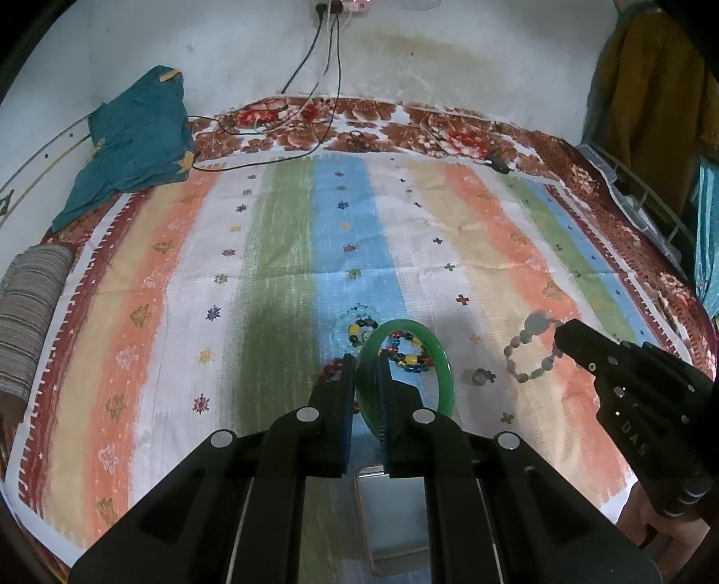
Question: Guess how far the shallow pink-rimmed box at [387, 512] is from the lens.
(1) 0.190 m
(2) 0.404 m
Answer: 1

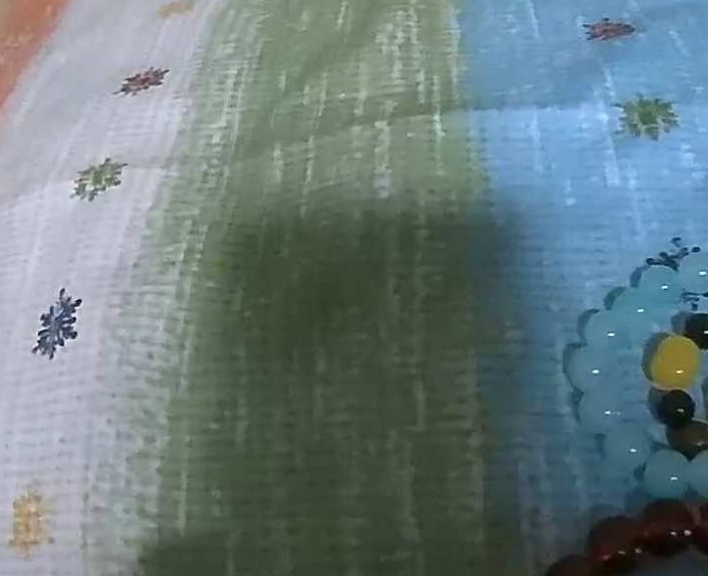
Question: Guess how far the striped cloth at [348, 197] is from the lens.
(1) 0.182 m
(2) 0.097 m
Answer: 1

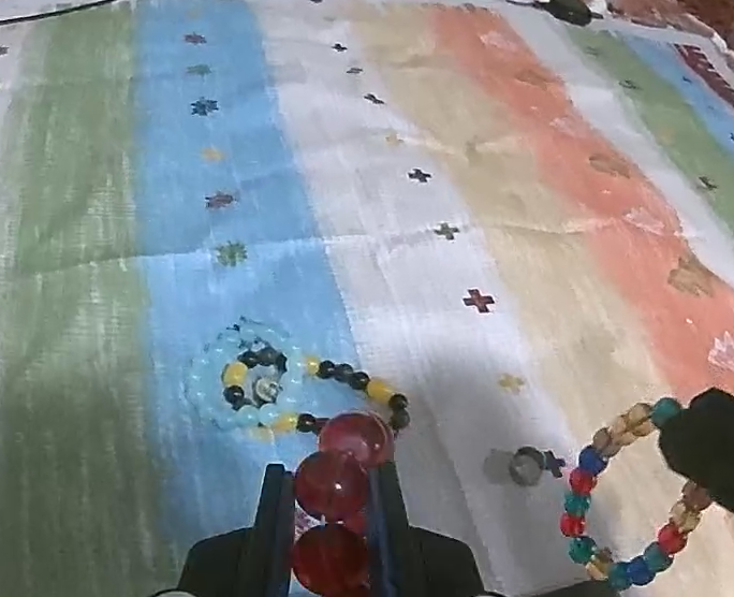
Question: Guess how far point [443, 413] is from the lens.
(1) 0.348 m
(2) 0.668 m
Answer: 1

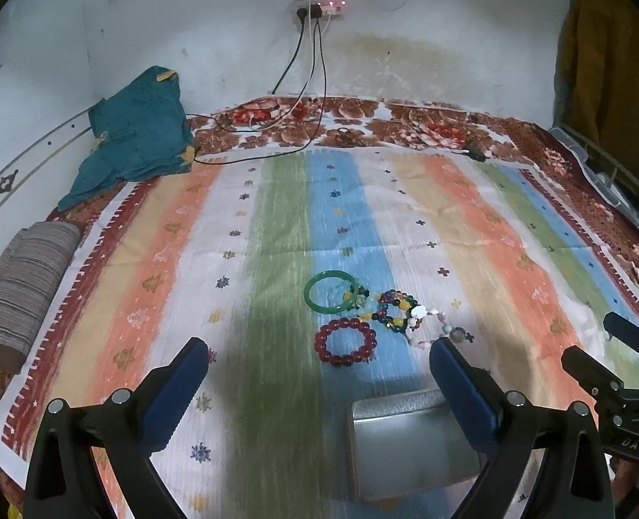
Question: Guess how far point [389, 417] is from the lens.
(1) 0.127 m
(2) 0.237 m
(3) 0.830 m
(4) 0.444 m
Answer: 2

